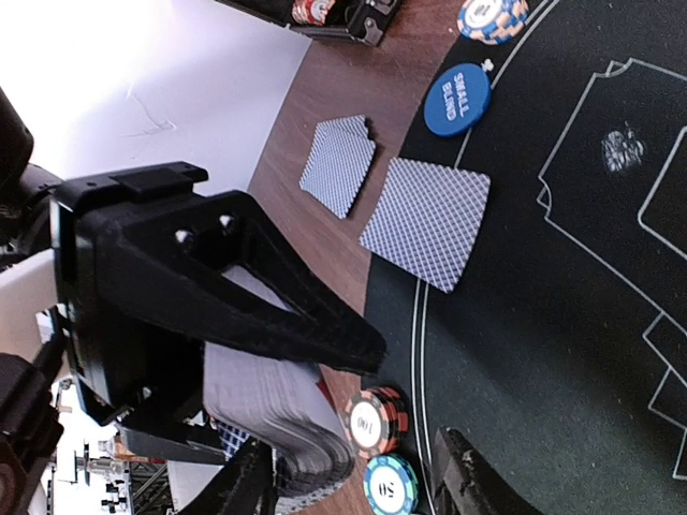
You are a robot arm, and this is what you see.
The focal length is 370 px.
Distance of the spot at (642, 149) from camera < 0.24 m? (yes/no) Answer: yes
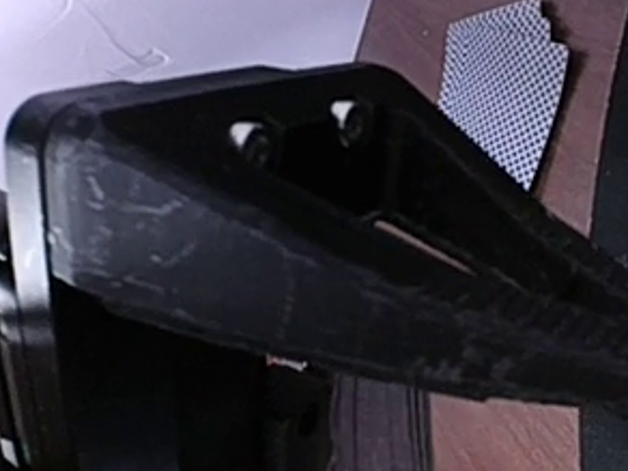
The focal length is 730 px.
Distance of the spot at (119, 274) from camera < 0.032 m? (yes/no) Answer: no
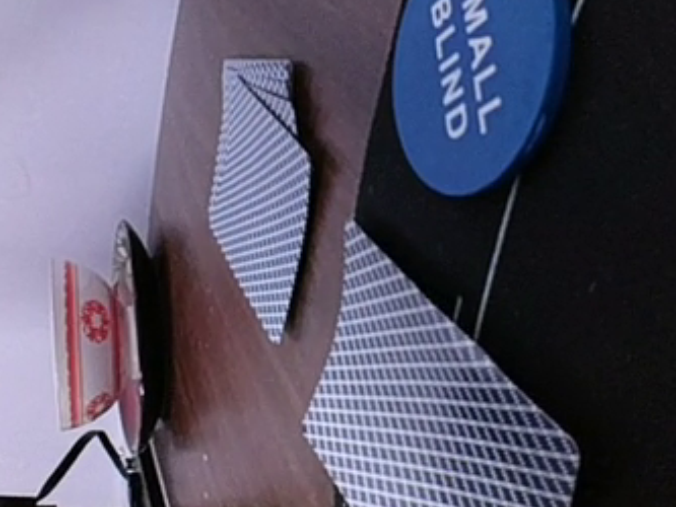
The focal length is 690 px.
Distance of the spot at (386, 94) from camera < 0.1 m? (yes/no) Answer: no
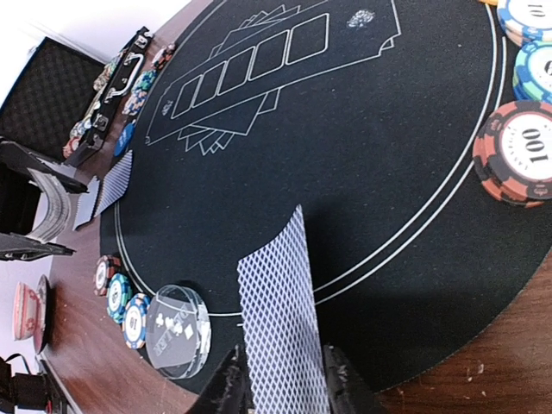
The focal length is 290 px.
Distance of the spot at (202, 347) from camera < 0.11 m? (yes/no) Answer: no
